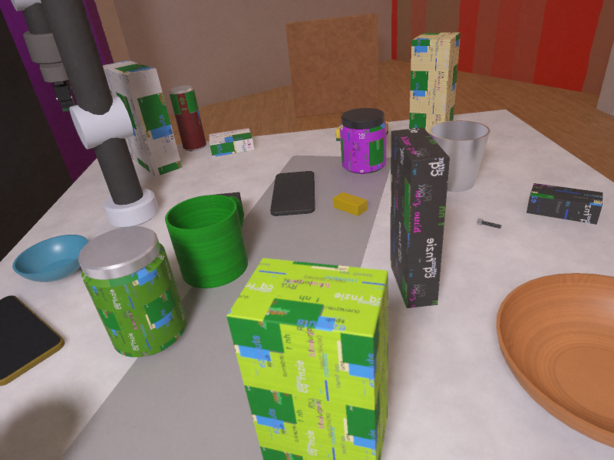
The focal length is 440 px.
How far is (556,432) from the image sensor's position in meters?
0.359

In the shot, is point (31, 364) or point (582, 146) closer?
point (31, 364)

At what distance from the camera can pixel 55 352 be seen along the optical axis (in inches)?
19.24

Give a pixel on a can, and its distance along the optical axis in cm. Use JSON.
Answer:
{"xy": [187, 117], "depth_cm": 94.7}

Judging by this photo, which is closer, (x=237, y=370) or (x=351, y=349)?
(x=351, y=349)

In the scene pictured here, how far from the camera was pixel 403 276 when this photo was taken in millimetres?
494

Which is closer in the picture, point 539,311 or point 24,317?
point 539,311

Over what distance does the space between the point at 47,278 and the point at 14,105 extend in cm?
51.2

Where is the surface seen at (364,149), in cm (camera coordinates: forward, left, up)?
(77.2, -10.0, 14.1)

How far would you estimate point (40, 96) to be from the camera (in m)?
1.668

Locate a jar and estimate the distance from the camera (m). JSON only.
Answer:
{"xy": [363, 140], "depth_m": 0.763}

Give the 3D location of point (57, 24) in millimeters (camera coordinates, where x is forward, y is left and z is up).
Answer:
(560, 317, 262)

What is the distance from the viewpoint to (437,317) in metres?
0.482

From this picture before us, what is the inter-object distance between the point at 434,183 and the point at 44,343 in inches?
17.92

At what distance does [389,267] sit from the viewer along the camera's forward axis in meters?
0.563

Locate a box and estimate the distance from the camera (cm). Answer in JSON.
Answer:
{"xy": [314, 359], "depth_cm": 27.3}

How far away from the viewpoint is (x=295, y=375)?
0.287 m

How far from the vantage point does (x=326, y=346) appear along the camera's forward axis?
26.4 centimetres

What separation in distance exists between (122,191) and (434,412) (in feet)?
1.832

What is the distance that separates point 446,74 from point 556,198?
317mm

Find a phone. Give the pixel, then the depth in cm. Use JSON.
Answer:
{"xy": [293, 194], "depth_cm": 74.2}
